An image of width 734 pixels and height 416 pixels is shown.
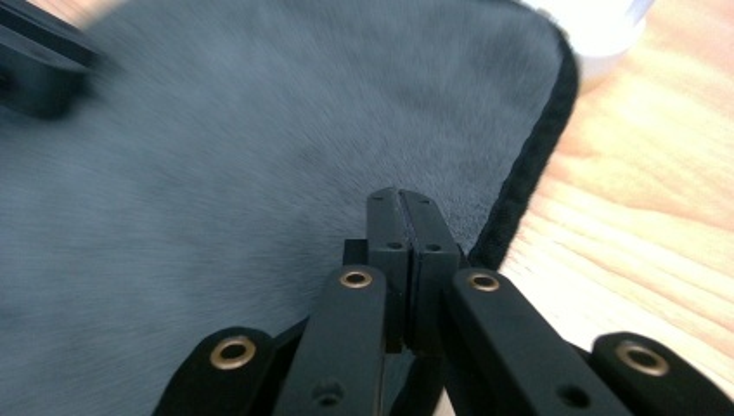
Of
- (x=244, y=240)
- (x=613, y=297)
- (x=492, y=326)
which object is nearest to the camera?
(x=492, y=326)

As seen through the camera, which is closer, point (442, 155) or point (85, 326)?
point (85, 326)

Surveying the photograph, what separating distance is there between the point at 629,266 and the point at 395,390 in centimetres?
10.3

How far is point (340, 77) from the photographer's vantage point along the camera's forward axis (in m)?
0.160

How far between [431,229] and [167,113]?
0.387ft

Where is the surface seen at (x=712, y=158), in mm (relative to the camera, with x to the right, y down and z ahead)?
(153, -22, 165)

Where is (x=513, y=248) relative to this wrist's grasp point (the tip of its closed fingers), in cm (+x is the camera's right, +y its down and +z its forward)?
(4.4, 0.8, 2.2)

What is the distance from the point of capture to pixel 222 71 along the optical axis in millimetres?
159

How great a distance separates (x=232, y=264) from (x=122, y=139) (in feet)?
0.243

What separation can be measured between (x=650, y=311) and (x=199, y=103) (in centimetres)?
18.2

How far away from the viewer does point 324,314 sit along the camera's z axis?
0.061 meters

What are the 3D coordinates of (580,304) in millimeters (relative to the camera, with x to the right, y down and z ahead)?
(73, 33, 127)

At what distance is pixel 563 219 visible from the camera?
0.469 ft

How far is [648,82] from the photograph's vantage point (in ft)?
0.611

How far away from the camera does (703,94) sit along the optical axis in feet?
0.609

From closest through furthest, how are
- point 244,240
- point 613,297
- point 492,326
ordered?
1. point 492,326
2. point 244,240
3. point 613,297

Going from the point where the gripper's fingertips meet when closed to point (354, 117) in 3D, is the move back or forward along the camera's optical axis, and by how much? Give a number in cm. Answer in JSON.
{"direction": "forward", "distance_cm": 3.8}

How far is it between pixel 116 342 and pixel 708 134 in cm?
24.2

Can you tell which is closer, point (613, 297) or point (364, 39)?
point (613, 297)

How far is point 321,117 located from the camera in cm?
15.0

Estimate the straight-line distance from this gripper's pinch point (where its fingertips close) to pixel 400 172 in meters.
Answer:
0.024

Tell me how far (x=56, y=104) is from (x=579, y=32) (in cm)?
21.9

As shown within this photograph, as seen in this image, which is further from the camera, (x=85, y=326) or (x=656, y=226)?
(x=656, y=226)

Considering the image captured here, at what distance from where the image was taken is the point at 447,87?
0.155 m

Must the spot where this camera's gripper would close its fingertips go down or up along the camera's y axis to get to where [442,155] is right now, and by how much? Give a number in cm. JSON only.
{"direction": "up", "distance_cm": 2.6}

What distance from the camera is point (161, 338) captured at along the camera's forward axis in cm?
9.0

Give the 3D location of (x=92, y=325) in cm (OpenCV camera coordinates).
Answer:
(-6.7, 2.9, 9.1)
